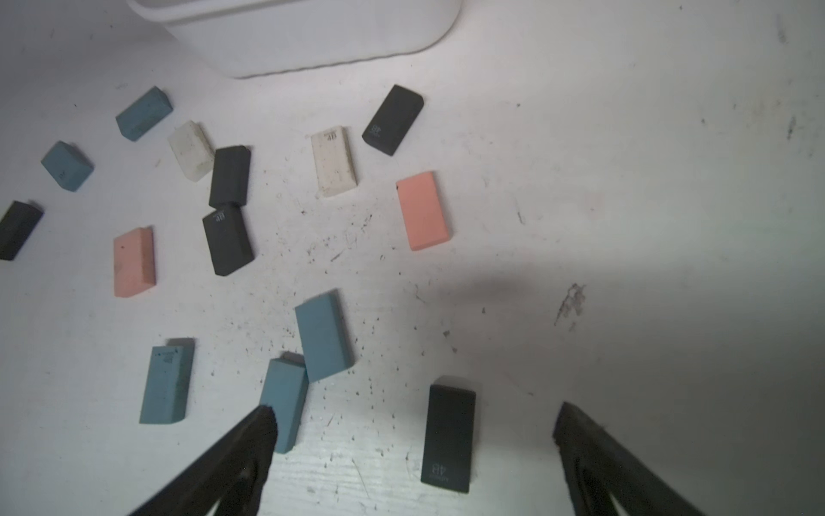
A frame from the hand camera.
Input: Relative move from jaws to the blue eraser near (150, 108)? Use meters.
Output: Left: 0.234 meters, up: 0.082 meters, forward: 0.216 meters
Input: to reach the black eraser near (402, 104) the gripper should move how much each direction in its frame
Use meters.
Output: Left: 0.010 meters, up: 0.085 meters, forward: 0.167 meters
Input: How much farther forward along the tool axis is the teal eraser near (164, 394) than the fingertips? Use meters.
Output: 0.065 meters
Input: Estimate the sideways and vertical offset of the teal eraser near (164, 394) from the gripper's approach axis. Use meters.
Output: Left: 0.162 meters, down: 0.070 meters
